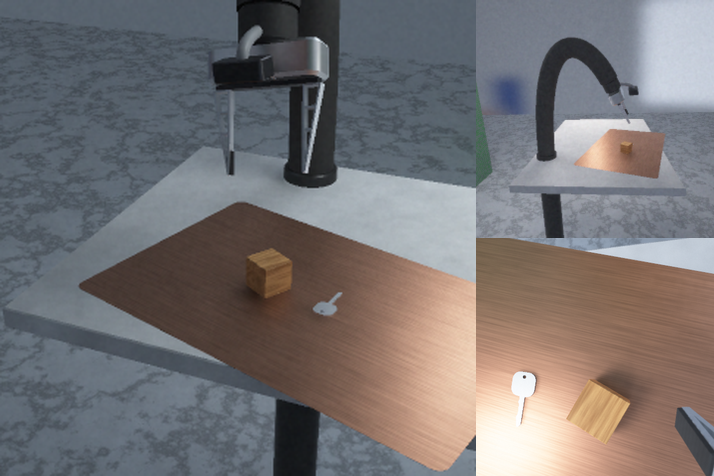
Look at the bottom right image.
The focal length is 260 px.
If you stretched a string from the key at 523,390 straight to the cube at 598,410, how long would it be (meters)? 0.094 m
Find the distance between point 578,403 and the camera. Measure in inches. 9.1 in
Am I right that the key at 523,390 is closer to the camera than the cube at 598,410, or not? no
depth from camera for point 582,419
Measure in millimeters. 229 mm
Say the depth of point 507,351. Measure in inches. 11.3 in
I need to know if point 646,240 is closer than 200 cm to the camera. yes
